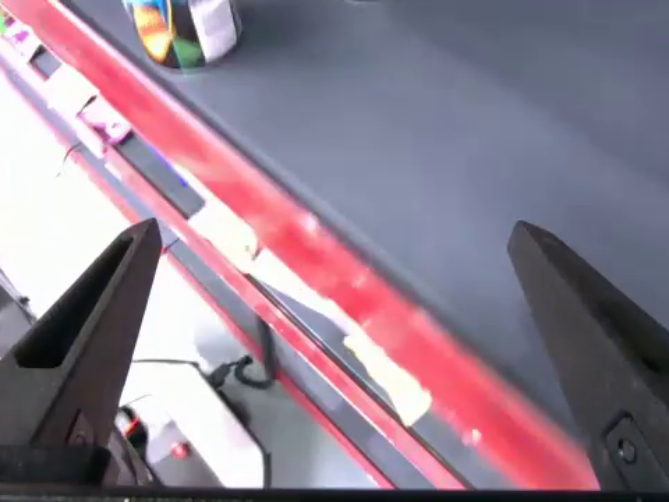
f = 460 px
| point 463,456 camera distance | 0.58 meters |
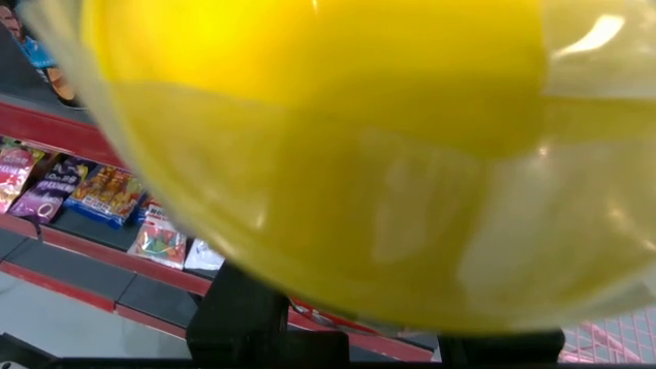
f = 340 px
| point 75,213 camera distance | 0.76 meters |
